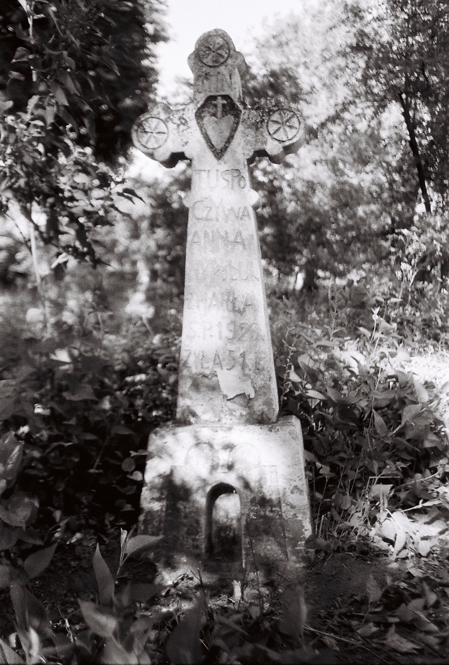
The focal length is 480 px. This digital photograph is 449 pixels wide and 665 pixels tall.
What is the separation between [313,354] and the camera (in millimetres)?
2977

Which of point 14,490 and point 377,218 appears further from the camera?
point 377,218

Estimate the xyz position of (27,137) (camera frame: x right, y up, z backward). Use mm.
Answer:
(-1038, 1030, -2547)

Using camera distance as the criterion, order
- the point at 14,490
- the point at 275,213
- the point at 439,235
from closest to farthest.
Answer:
the point at 14,490 → the point at 439,235 → the point at 275,213

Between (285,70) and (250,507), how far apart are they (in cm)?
924

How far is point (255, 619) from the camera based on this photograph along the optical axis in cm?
158

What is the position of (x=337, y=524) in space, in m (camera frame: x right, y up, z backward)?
(0.53, -0.89, -2.25)

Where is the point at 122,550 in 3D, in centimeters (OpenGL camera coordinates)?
(-32, -69, -154)

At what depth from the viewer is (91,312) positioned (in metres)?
2.24

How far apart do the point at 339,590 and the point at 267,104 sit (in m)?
2.18

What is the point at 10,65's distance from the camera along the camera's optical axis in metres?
2.84

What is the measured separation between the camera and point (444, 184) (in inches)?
374

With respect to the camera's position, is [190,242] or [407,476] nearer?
[190,242]

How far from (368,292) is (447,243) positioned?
3.21 m

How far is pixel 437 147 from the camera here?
9.48m

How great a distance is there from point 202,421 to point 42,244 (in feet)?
6.81

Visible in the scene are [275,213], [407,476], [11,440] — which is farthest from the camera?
[275,213]

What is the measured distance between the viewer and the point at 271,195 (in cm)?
922

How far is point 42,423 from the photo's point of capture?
209 cm

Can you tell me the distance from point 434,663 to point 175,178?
7663 mm

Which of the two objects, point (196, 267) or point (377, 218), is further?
point (377, 218)

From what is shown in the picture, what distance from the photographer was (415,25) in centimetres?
866

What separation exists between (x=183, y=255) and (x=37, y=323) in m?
5.05
